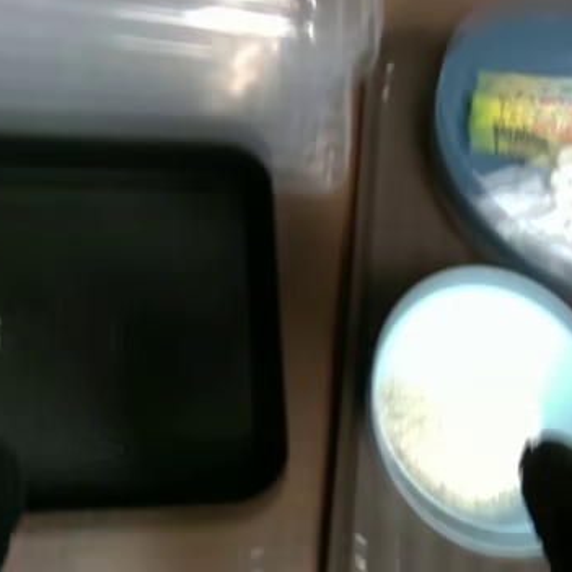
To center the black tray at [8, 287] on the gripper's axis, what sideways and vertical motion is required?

left by 13.4 centimeters, down by 5.2 centimeters

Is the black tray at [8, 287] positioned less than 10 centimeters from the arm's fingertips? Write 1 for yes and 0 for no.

0

